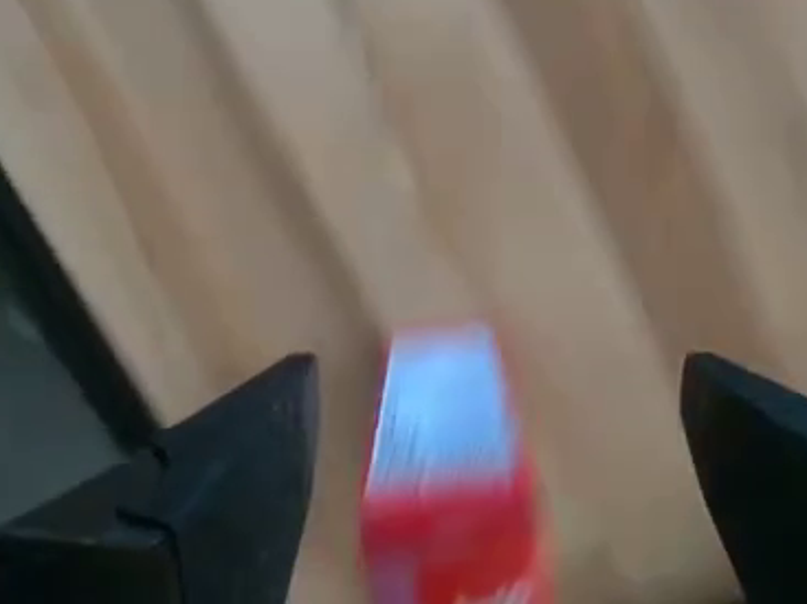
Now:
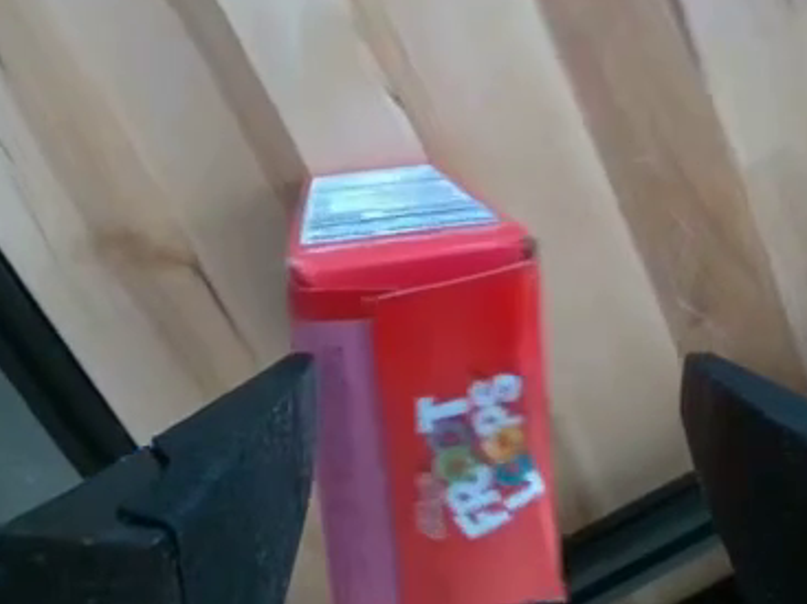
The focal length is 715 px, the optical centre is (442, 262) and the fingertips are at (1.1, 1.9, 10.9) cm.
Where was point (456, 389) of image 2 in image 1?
[484, 591]
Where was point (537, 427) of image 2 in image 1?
out of view
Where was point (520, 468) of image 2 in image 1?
out of view
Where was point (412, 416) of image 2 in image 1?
out of view
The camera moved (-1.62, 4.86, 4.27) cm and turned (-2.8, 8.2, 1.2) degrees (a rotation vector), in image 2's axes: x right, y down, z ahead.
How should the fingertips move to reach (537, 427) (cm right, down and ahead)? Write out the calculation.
In image 1: out of view, so can't triangulate
Depth by eye: about 12.3 cm
Right of the camera = (x - centre x) * depth / focal length = (537 - 442) * 12.3 / 715 = 1.6 cm
Down from the camera = (y - centre y) * depth / focal length = (427 - 262) * 12.3 / 715 = 2.8 cm
Offset = (right, down, depth) - fingertips = (1.6, 2.8, 12.3) - (1.1, 1.9, 10.9) = (0.5, 0.9, 1.4) cm
Is that point where the fingertips would close? maybe
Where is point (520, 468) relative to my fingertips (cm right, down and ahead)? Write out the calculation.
In image 1: out of view, so can't triangulate
Depth by eye: about 12.3 cm
Right of the camera = (x - centre x) * depth / focal length = (520 - 442) * 12.3 / 715 = 1.3 cm
Down from the camera = (y - centre y) * depth / focal length = (468 - 262) * 12.3 / 715 = 3.5 cm
Offset = (right, down, depth) - fingertips = (1.3, 3.5, 12.3) - (1.1, 1.9, 10.9) = (0.2, 1.6, 1.4) cm
Is that point where the fingertips would close? no
